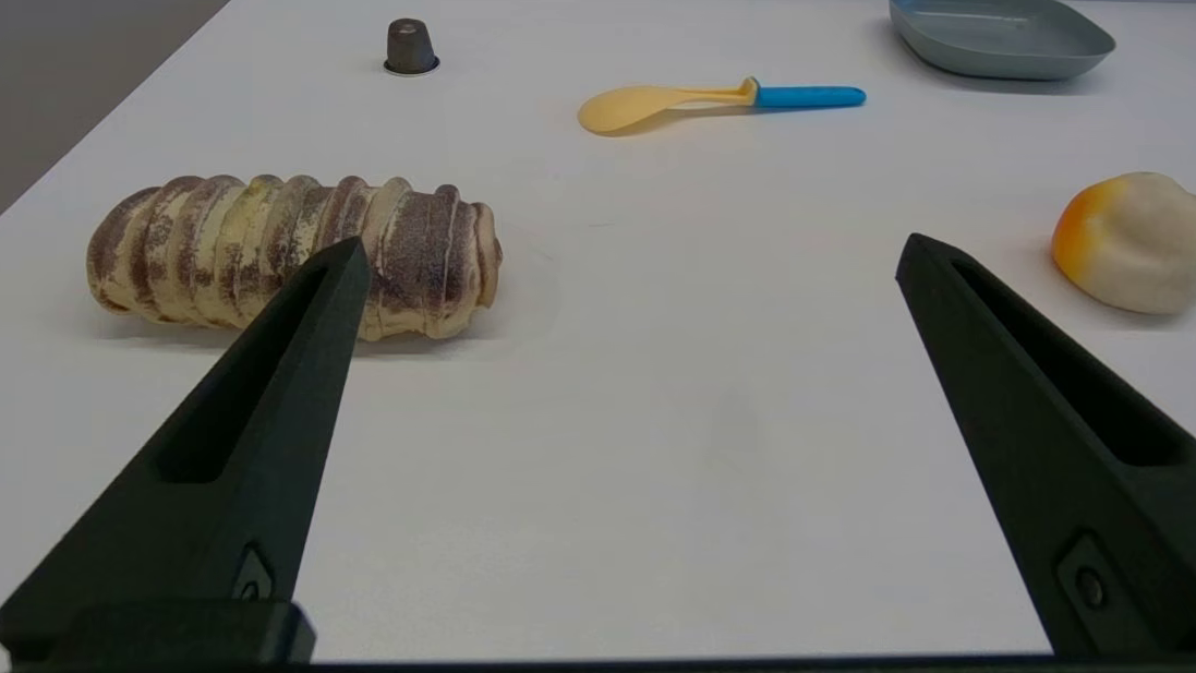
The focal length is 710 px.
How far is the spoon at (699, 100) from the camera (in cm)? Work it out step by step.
Physical span: about 15.4 cm
Edge pixels: (578, 114), (831, 86)
Span in the image = sqrt((831 - 578)^2 + (114 - 86)^2) = 255 px
Depth = focal length * physical span / span in the image = 710 * 15.4 / 255 = 42.9 cm
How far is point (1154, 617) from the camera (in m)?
0.07
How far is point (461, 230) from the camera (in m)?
0.26
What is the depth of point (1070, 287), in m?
0.30
